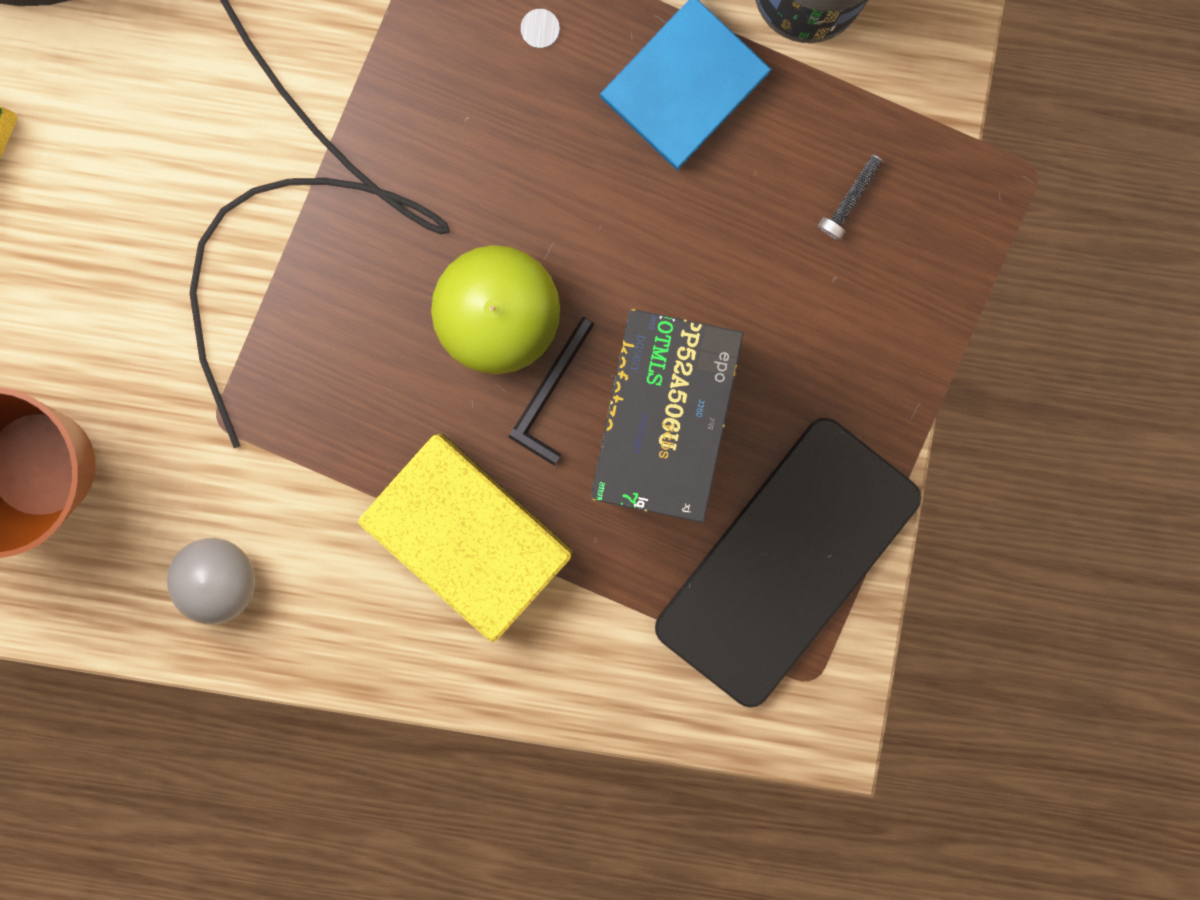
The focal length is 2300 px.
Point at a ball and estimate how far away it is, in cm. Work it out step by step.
Location: (211, 581)
Edges: (167, 581), (254, 581)
Apparent size = 254 − 167 = 87 px
Physical size ≈ 4.7 cm
Depth = focal length × physical size ÷ apparent size = 2300 × 4.7 ÷ 87 = 124.3 cm
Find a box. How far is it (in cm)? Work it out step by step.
Location: (685, 83)
Edges: (638, 132), (732, 32)
Apparent size = √((732 − 638)² + (132 − 32)²) = 137 px
Physical size ≈ 7.6 cm
Depth = focal length × physical size ÷ apparent size = 2300 × 7.6 ÷ 137 = 127.6 cm
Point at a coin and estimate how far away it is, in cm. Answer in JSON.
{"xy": [540, 28], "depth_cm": 128.9}
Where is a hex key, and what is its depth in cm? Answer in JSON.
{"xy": [546, 392], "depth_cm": 129.2}
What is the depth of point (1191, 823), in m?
2.013
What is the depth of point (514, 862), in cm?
201.7
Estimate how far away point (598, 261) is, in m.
1.296
